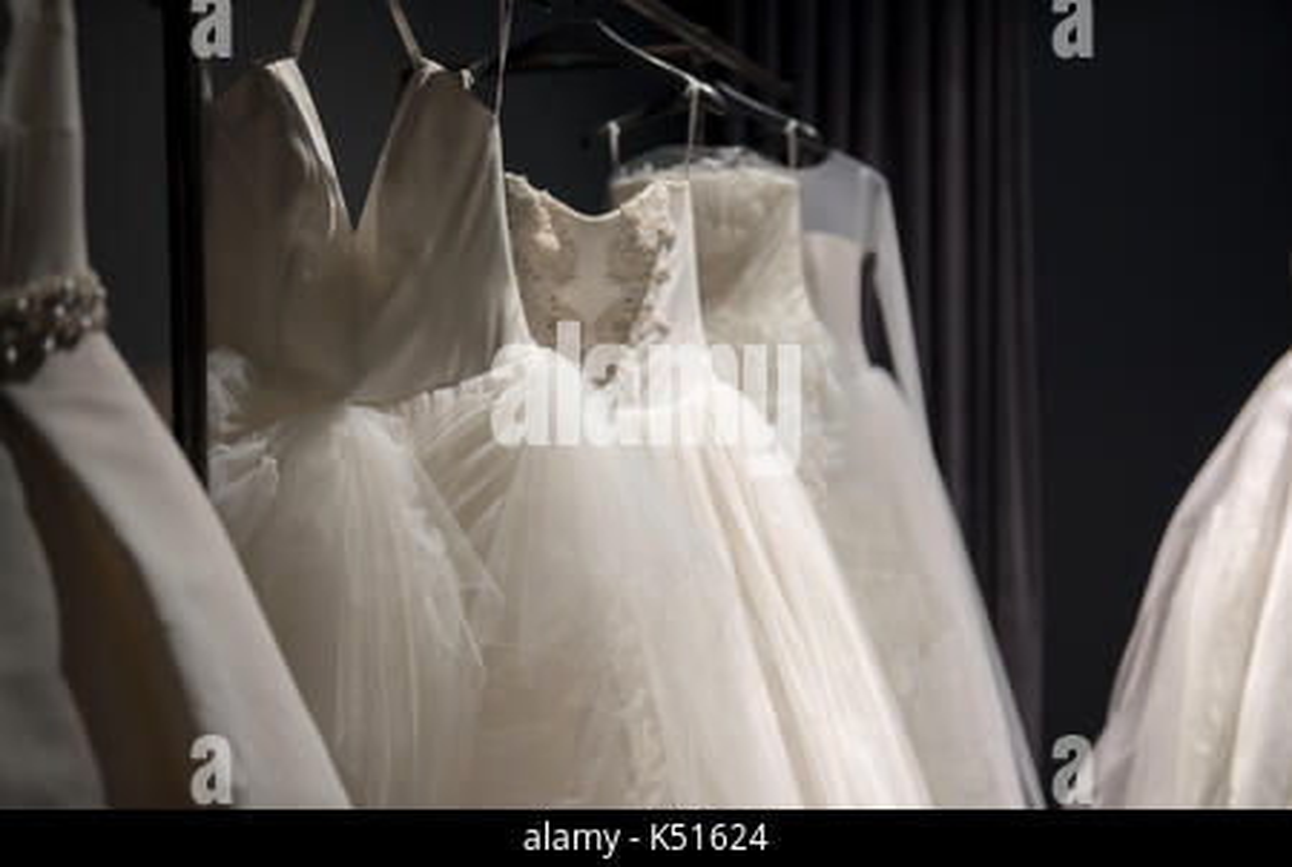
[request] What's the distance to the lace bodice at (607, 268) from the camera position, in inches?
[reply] 128.4 inches
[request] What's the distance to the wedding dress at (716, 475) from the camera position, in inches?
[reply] 123.3 inches
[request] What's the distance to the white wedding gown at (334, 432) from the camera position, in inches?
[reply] 101.0 inches
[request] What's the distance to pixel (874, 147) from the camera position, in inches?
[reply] 180.0 inches
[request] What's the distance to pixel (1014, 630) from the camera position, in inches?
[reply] 163.5 inches
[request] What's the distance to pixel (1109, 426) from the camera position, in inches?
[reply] 147.9 inches
